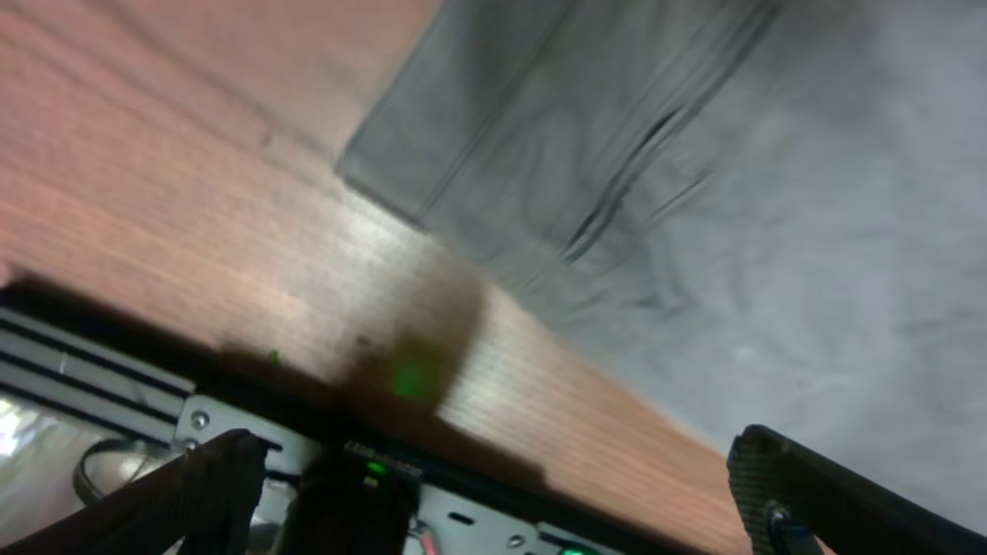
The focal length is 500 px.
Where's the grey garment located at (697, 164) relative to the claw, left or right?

right

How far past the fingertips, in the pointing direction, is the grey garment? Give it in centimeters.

approx. 14.7 cm

